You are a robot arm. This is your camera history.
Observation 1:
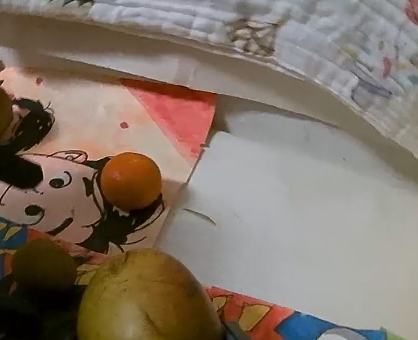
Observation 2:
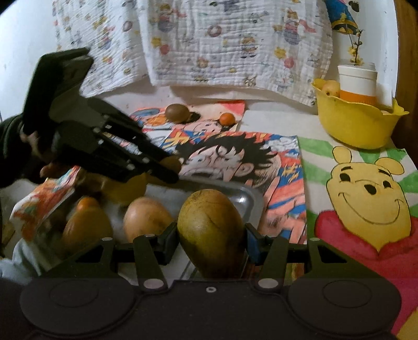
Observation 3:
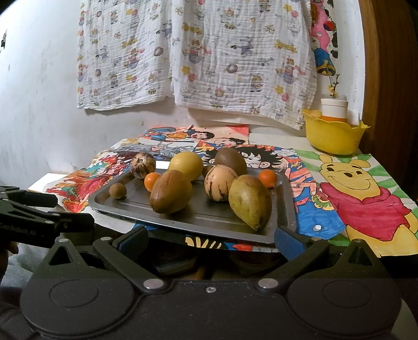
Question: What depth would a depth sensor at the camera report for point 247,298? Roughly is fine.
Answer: about 5 cm

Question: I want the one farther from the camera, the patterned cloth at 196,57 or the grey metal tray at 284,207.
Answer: the patterned cloth

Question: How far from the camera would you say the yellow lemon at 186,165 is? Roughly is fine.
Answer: about 33 cm

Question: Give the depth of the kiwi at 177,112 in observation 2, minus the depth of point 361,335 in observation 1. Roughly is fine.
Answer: 27 cm

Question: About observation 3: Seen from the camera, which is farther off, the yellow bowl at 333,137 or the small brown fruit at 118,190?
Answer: the yellow bowl

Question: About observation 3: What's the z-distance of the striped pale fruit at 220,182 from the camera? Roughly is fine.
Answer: about 27 cm

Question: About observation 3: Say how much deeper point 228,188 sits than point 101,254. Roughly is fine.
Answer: about 21 cm

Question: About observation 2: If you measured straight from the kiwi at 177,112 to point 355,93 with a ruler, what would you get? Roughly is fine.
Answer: about 40 cm

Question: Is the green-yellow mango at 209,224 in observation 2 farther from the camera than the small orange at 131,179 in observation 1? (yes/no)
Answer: no

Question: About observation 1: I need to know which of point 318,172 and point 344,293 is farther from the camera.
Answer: point 318,172

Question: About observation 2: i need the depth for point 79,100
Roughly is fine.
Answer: about 17 cm

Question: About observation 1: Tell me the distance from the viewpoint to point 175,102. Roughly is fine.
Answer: about 32 cm

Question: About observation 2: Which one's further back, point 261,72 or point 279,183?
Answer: point 261,72

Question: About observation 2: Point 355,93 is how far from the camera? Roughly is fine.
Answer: about 25 cm

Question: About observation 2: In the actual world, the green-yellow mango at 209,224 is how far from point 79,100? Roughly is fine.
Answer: about 20 cm

